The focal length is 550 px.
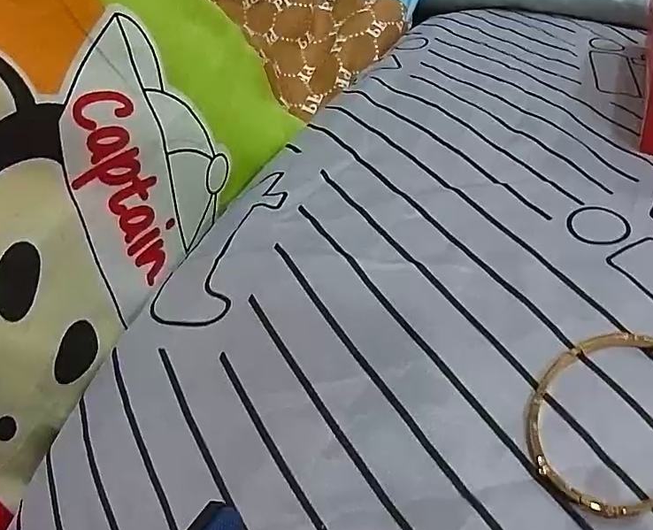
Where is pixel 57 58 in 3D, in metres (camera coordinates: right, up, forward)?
(-0.103, 0.078, 0.175)

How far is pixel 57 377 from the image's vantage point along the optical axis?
0.585ft

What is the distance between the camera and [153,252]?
230mm

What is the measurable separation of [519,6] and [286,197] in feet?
1.00

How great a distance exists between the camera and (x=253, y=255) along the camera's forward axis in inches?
8.42

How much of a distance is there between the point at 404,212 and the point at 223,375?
9.6cm

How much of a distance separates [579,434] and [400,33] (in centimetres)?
36.3

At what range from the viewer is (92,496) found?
0.491 ft

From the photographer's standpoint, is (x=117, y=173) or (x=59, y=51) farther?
(x=117, y=173)

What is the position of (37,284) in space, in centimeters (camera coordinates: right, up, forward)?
(-10.3, -0.3, 17.4)

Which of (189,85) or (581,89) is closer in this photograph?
(189,85)

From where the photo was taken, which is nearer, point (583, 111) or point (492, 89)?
point (583, 111)

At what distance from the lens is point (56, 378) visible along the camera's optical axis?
0.18 metres

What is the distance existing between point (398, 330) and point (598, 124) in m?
0.17

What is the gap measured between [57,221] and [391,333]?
128 mm

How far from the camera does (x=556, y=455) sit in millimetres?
131

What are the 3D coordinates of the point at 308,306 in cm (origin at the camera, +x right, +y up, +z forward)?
(-0.6, -1.4, 18.9)

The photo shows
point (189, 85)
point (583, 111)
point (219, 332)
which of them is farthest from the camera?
point (583, 111)

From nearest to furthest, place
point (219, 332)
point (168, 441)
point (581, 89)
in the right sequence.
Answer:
1. point (168, 441)
2. point (219, 332)
3. point (581, 89)

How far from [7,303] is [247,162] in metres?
0.14

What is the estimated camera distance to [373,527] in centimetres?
12.8

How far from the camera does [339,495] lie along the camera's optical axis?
0.449ft

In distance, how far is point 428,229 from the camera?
208 millimetres
